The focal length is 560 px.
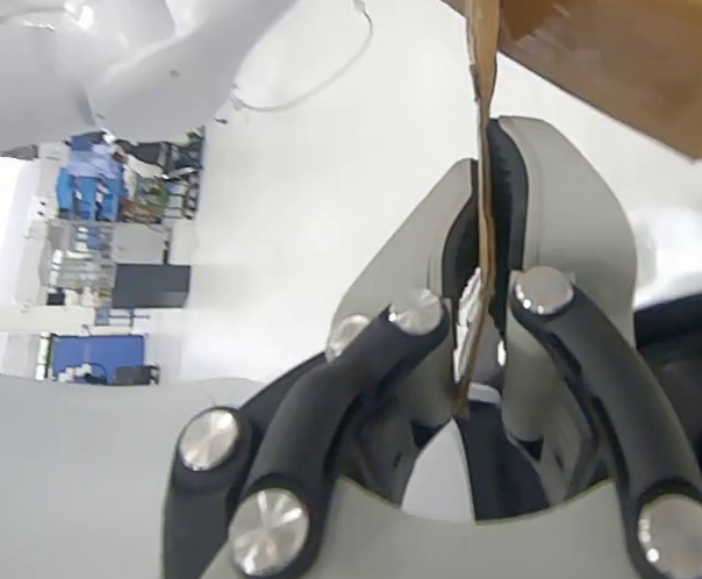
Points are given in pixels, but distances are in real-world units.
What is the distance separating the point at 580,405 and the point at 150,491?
0.322m

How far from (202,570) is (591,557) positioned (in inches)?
1.68

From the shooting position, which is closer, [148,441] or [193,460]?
[193,460]

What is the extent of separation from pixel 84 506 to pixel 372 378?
30.4cm

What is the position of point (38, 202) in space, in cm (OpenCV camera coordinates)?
(-277.8, -80.1, 556.5)

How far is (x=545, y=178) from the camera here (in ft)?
0.325

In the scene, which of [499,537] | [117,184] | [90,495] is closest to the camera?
[499,537]

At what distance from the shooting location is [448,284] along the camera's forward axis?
9.9 centimetres

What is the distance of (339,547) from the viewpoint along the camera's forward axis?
6.7cm

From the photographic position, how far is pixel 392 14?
227.2cm

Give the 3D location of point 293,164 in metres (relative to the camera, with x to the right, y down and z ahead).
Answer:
(-0.297, -0.708, 3.242)

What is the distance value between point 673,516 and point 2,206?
6.313 m

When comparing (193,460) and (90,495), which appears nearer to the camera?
(193,460)

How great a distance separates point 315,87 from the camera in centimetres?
301.7

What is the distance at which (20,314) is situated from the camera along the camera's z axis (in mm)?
5472

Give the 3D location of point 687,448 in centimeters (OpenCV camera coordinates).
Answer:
(4.0, 1.9, 6.5)

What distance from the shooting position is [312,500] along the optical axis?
0.070 meters

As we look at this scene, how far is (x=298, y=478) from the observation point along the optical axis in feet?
0.237

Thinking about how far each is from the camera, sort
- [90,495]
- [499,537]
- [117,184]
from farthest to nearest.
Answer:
[117,184] > [90,495] > [499,537]

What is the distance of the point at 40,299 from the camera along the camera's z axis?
565.3cm

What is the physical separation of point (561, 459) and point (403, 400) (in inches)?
0.97
